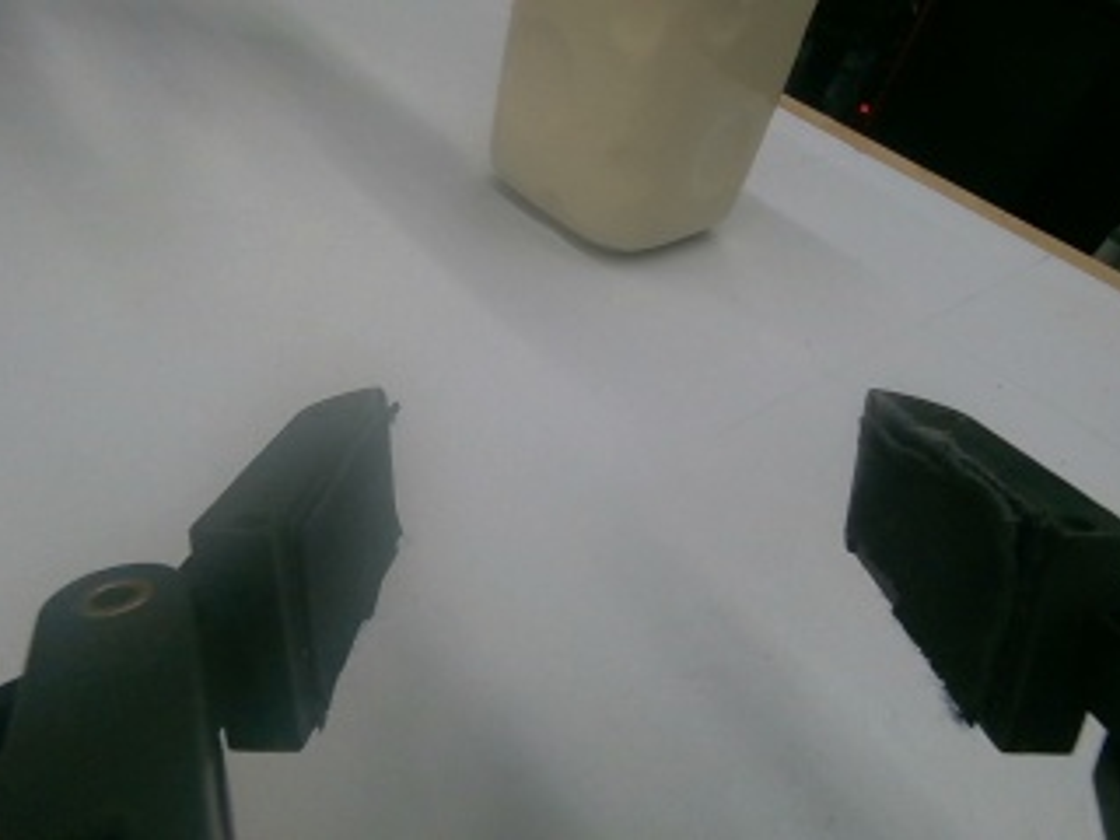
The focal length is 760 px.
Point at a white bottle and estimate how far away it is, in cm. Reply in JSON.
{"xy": [642, 78], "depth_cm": 22.8}
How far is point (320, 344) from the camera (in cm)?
20.3
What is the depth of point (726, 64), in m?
0.234
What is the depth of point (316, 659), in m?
0.075
